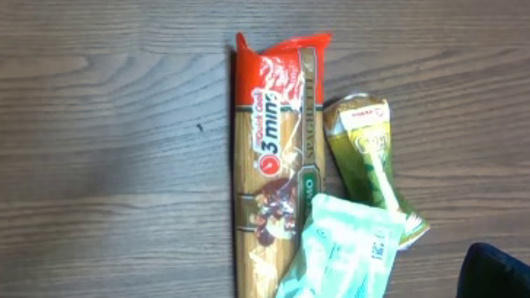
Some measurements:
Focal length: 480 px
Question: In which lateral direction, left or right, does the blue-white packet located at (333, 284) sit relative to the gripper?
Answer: For the blue-white packet located at (333, 284), it's right.

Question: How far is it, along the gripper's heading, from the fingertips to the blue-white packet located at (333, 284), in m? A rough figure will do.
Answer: Estimated 0.21 metres.

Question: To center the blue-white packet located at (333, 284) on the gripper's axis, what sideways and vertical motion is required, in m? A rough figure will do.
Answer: Move 0.11 metres right and 0.23 metres down.

